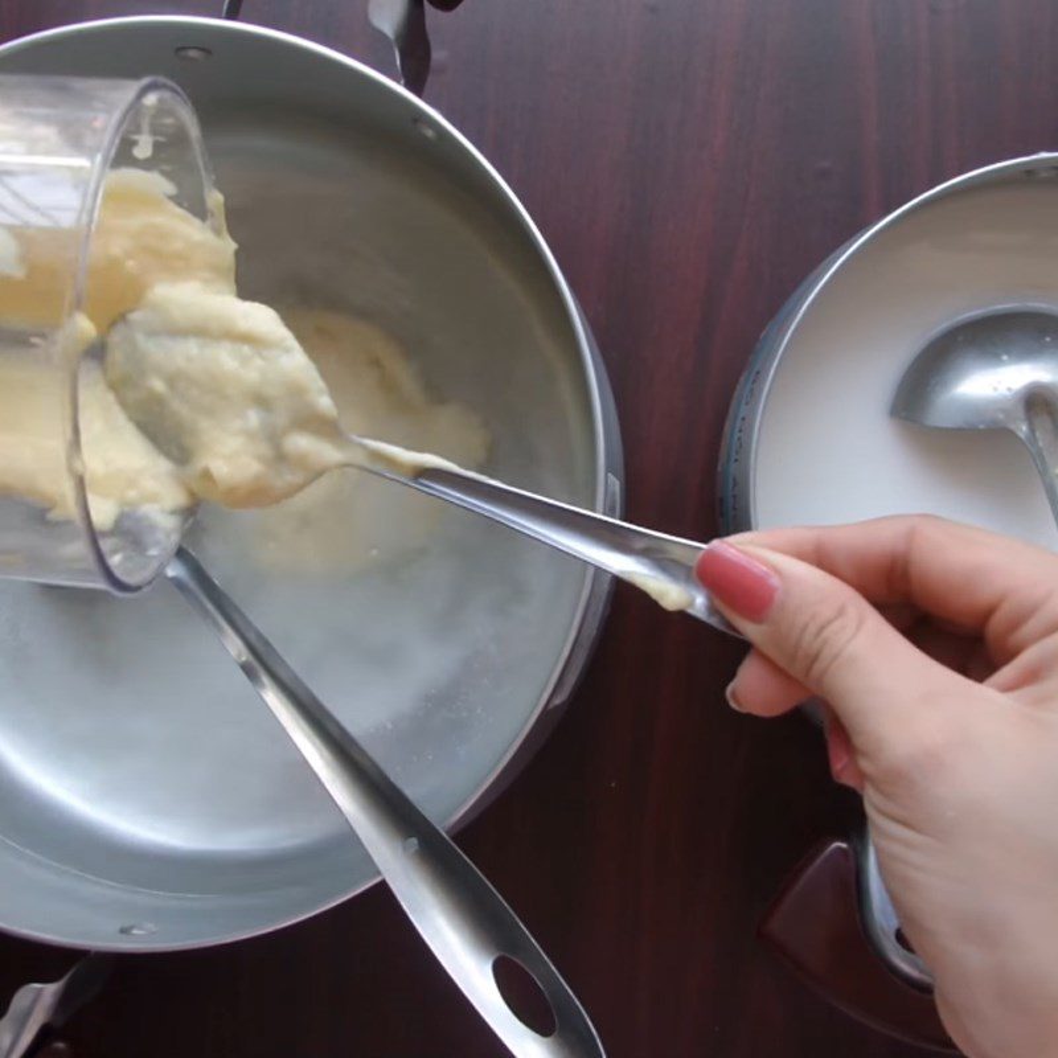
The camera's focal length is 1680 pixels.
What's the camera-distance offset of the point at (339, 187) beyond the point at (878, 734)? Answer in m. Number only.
0.114
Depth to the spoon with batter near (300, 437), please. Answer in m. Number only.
0.365
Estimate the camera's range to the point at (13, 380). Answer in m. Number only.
0.353
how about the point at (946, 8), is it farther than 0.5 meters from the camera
no
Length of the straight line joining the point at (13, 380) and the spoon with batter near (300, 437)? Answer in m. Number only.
0.061
